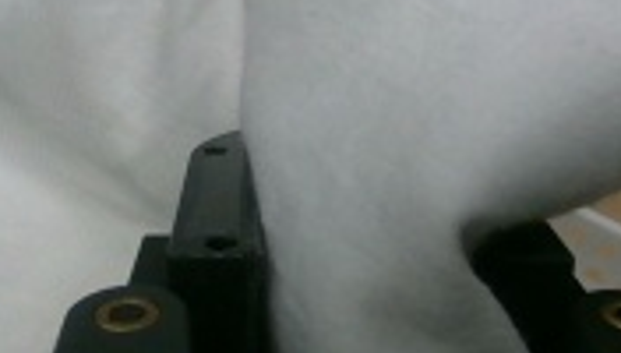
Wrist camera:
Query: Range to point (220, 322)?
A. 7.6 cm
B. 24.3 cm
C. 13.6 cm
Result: A
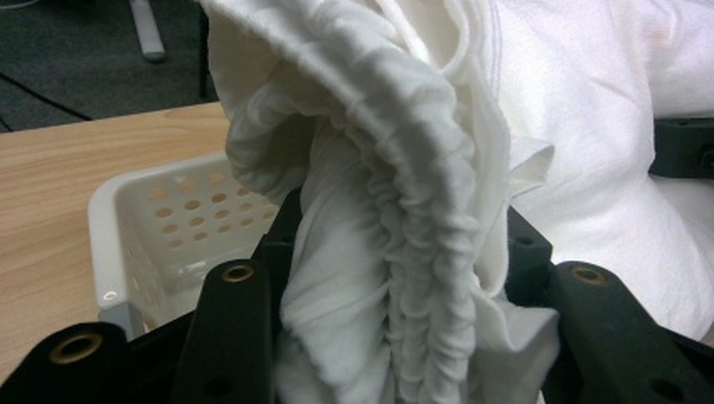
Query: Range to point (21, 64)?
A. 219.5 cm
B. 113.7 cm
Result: B
